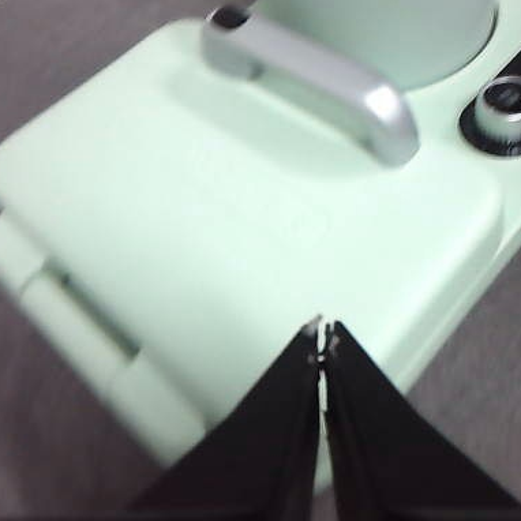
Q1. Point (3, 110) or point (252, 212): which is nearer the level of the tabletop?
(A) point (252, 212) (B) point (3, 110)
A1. B

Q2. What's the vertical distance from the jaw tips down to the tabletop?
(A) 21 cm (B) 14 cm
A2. A

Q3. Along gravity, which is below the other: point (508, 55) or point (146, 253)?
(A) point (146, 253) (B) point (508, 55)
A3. B

